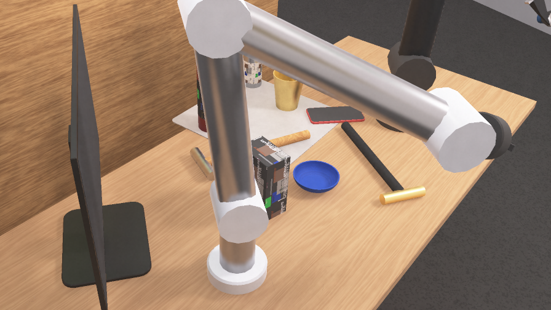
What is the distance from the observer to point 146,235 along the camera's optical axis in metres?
1.164

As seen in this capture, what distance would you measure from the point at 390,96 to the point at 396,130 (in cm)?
78.3

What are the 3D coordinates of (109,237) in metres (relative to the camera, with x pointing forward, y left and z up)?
(1.154, 0.345, -0.172)

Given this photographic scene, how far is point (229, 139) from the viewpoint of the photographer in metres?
0.870

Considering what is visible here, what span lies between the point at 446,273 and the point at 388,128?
831 mm

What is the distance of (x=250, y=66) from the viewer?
165.9cm

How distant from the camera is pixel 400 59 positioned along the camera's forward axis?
1465 mm

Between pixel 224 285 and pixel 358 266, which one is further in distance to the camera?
pixel 358 266

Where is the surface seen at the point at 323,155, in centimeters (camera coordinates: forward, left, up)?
(144.7, -12.5, -0.1)

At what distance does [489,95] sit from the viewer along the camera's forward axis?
69.06 inches

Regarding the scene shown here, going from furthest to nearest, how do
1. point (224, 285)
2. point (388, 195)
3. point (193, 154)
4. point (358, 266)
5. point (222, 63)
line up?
1. point (193, 154)
2. point (388, 195)
3. point (358, 266)
4. point (224, 285)
5. point (222, 63)

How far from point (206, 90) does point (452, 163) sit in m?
0.380

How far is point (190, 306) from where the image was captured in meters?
1.036

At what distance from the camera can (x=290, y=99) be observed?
157.9cm

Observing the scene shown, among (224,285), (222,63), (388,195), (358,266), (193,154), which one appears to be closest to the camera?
(222,63)

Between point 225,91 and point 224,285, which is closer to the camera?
point 225,91

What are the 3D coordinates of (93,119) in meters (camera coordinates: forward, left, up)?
(1.182, 0.388, 0.076)

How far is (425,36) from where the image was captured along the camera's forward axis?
1.412m

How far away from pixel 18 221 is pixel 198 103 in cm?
65.6

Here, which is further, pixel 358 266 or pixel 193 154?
pixel 193 154

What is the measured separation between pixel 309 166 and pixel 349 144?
0.582ft

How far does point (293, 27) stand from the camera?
776mm

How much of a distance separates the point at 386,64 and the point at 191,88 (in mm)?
695
